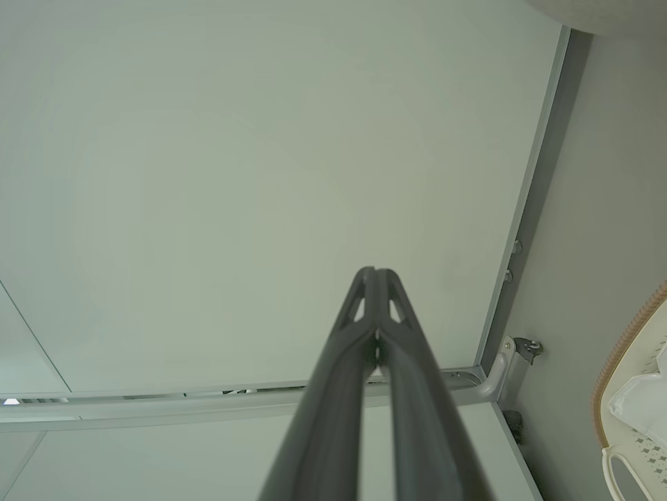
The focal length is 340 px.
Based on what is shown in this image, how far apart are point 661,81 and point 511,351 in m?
0.590

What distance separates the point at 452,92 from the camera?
1.966 ft

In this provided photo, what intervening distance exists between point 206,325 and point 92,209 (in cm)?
34.4

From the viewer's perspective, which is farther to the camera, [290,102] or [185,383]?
[185,383]

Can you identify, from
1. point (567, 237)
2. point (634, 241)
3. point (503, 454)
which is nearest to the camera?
point (634, 241)

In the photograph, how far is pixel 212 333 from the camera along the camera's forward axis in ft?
2.846

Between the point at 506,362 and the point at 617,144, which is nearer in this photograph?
the point at 617,144

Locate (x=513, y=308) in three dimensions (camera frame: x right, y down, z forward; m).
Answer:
(0.485, 0.157, 0.879)

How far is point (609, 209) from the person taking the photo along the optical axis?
0.548 meters

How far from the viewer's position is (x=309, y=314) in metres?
0.850

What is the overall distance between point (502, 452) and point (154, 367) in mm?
885

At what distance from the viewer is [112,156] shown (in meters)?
0.646

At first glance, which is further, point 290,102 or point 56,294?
point 56,294

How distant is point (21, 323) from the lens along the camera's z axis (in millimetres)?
803

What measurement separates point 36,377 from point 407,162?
104.0 centimetres

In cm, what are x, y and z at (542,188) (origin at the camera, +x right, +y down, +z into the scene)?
(47.9, -14.1, 73.5)

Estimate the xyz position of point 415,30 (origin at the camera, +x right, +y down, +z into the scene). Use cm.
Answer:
(13.7, -36.8, 55.4)

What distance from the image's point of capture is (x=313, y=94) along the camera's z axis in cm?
61.0

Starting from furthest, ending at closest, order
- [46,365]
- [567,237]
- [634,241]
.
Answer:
[46,365] > [567,237] > [634,241]

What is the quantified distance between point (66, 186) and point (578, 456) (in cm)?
113.4

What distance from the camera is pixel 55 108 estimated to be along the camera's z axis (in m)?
0.603

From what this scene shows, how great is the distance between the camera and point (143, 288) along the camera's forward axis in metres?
0.794

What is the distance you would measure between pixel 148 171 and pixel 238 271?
26.3 centimetres
